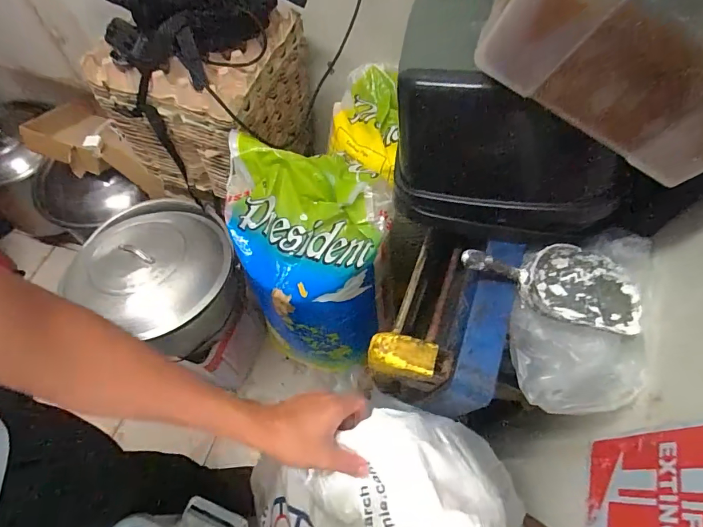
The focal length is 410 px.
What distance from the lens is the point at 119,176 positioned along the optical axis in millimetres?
1126

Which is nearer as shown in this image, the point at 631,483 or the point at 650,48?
the point at 650,48

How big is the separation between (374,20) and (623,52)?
762 mm

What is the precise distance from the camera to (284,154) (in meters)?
0.645

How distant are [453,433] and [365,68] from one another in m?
0.678

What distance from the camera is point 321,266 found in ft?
2.147

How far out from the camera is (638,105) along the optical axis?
363mm

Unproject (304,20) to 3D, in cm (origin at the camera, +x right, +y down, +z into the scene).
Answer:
(-9.1, -46.5, 78.8)

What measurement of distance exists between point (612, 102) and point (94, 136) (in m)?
1.208

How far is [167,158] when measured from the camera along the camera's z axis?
0.827 metres

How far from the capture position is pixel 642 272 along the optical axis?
541 millimetres

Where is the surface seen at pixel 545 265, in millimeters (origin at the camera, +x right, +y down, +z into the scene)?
(256, 3, 541)

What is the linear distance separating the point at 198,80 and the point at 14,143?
96.2 centimetres

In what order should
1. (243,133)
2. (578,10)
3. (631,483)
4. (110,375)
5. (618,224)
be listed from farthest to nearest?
1. (243,133)
2. (618,224)
3. (631,483)
4. (110,375)
5. (578,10)

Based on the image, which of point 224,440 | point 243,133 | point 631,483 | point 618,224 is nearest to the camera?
point 631,483

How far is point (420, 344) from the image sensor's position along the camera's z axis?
48.8cm

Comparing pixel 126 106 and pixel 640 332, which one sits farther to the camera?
pixel 126 106

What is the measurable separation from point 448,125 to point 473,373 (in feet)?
0.936

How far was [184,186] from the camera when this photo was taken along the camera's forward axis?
0.902 metres

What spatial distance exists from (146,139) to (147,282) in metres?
0.276

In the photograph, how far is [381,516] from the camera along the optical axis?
47.1 centimetres

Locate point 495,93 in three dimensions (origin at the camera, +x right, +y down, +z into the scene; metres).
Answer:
(0.150, -0.177, 0.427)

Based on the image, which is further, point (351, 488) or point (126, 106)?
point (126, 106)
